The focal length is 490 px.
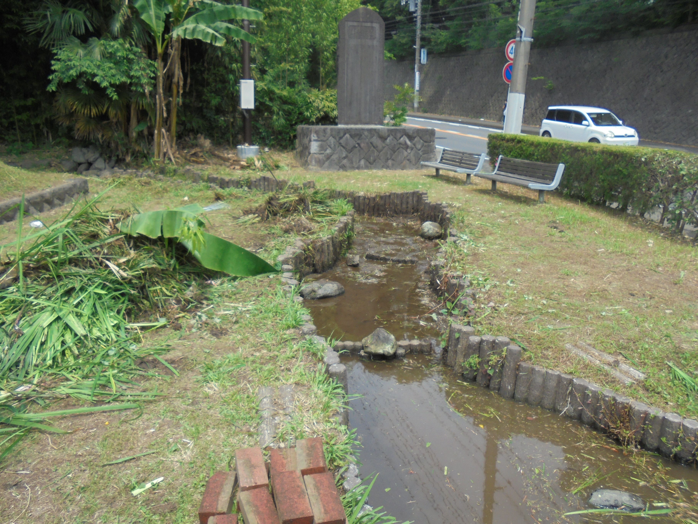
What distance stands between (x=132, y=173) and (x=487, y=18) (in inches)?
1096

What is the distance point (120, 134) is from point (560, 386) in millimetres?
10595

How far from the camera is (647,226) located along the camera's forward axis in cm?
748

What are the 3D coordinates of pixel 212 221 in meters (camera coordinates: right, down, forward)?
(-1.98, -0.58, 7.20)

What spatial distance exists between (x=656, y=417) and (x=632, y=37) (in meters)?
24.0

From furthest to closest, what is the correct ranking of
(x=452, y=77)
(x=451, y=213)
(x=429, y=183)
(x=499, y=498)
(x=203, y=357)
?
(x=452, y=77)
(x=429, y=183)
(x=451, y=213)
(x=203, y=357)
(x=499, y=498)

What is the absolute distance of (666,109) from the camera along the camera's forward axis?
20.3 metres

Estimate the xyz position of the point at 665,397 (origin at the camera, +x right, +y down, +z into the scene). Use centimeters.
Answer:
(230, 98, 359)

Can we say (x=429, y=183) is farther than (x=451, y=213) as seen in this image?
Yes

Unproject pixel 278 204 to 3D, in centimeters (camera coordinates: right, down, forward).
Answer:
(-107, -88, 752)

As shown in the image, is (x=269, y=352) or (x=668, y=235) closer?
(x=269, y=352)

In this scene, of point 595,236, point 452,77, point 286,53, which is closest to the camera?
point 595,236

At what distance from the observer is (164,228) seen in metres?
4.63

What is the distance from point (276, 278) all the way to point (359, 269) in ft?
6.21

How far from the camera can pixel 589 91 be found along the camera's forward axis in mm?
24047

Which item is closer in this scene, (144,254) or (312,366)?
(312,366)

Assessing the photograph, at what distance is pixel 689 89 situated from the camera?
64.0 ft

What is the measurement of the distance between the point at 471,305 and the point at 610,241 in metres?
3.03

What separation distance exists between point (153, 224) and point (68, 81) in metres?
6.75

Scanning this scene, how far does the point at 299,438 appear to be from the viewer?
289cm

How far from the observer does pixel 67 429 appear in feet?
9.73

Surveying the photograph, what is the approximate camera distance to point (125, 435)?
2.93 metres

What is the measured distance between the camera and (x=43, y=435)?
291 centimetres
